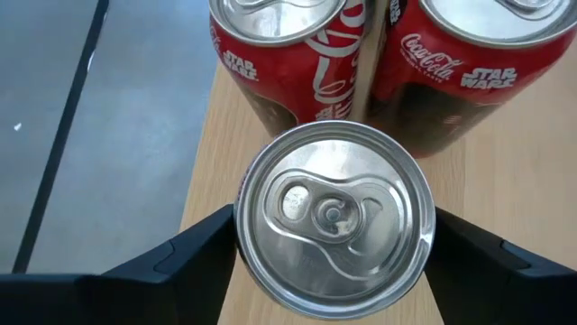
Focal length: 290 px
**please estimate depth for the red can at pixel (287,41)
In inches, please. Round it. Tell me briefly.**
The camera is 4 inches from the red can at pixel (287,41).

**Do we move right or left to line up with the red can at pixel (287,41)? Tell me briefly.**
Left.

